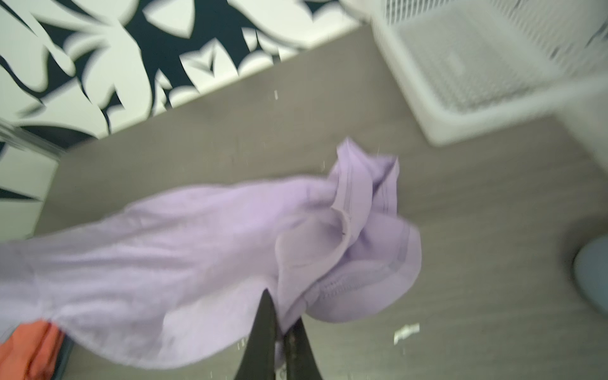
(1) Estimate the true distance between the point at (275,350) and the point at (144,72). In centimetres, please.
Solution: 68.1 cm
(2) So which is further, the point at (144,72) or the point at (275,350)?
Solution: the point at (144,72)
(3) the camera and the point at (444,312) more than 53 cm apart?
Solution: no
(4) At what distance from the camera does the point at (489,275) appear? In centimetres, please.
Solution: 25.5 cm
